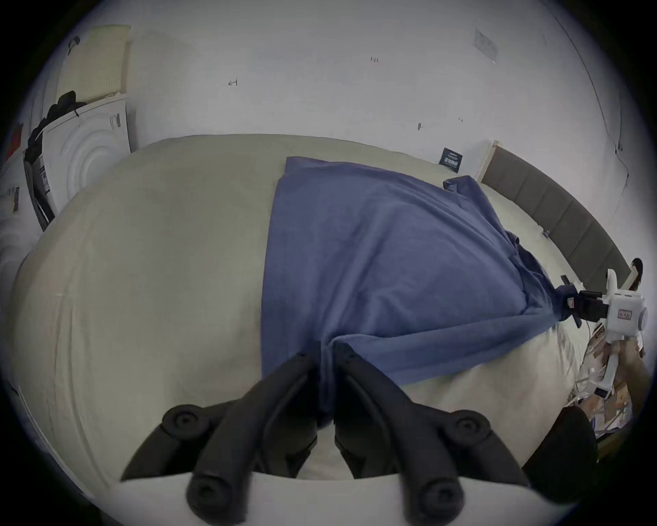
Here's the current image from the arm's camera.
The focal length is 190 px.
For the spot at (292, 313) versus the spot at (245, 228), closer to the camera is the spot at (292, 313).
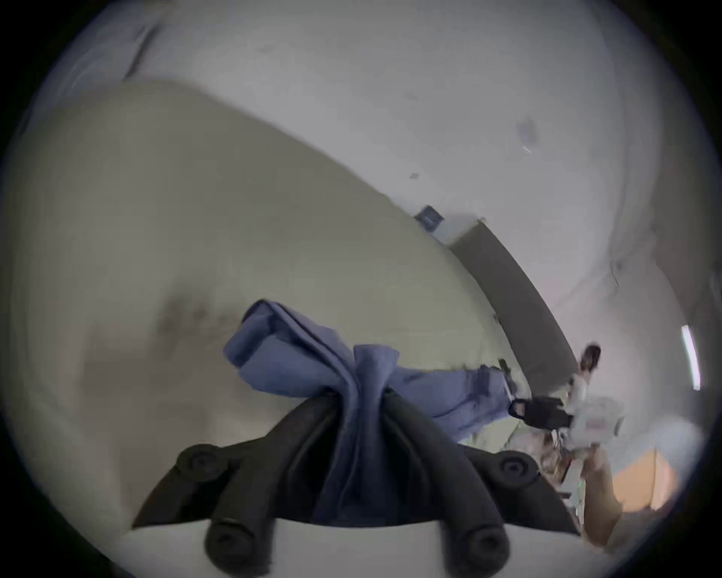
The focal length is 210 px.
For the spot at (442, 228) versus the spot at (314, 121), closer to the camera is the spot at (314, 121).
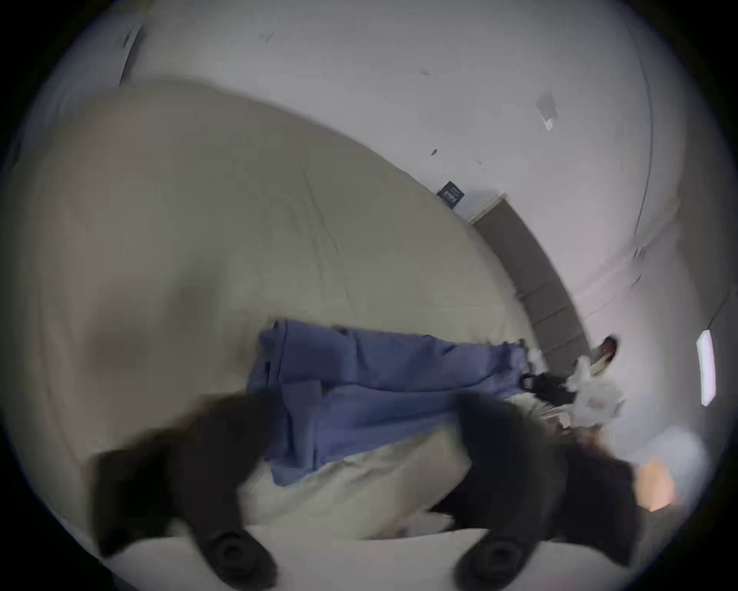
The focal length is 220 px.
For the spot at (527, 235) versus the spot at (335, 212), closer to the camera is the spot at (335, 212).
